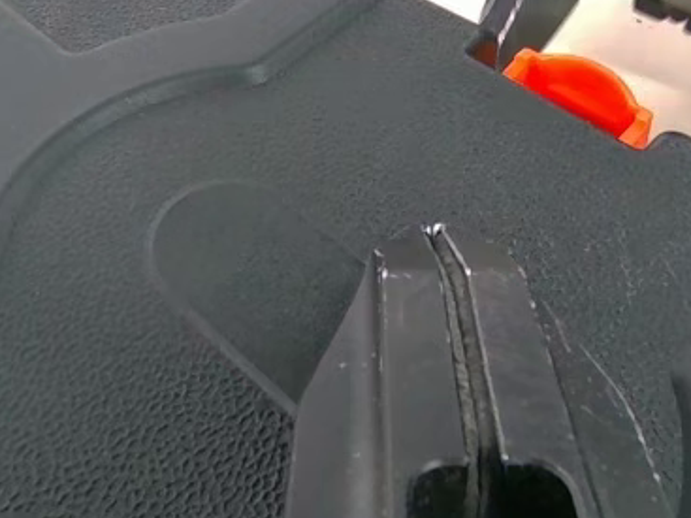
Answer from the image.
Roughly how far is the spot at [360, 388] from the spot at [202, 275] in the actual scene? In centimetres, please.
Close to 5.5 cm.
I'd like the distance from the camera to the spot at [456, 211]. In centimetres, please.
It's about 12.2 cm away.
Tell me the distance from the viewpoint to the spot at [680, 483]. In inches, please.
The depth is 3.8 in.
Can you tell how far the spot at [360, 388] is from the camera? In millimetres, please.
Around 66 mm.
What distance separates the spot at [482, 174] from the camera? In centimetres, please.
Its depth is about 12.7 cm.
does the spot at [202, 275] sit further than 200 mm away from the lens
no
